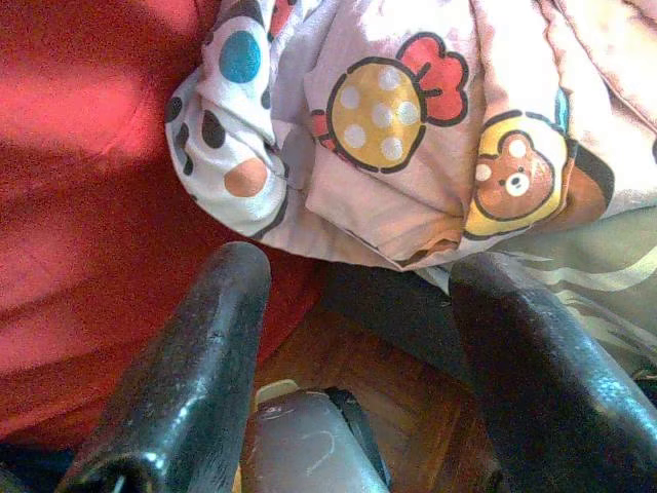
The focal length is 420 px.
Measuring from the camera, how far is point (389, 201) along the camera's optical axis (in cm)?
26.7

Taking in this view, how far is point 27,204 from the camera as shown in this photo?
0.210 m

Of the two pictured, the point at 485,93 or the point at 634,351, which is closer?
the point at 485,93

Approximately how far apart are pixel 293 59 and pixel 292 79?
12 millimetres

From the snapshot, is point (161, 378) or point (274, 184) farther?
point (274, 184)

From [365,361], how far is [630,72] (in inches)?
19.14

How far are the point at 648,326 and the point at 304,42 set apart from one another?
1.031 feet

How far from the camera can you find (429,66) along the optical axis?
24.3 centimetres

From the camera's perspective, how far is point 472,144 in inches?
9.29

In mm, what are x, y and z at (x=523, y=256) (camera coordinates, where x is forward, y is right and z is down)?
(304, 144, 8)

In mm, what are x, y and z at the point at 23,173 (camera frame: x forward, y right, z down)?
(191, -142, -34)

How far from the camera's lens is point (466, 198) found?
0.239m

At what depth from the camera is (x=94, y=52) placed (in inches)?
7.55

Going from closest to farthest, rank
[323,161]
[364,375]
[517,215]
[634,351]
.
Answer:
[517,215] → [323,161] → [634,351] → [364,375]

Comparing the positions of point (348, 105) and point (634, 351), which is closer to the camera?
point (348, 105)

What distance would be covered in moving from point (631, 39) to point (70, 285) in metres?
0.380

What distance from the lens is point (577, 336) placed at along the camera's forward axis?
64 millimetres

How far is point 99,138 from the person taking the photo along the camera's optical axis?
21.0 cm

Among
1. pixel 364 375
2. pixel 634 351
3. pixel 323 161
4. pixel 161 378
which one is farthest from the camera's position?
pixel 364 375

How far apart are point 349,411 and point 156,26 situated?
24.4cm

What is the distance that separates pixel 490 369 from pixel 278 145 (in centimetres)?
22.5

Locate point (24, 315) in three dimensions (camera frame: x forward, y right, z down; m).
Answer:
(0.248, -0.183, 0.042)

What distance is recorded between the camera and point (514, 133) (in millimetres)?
224
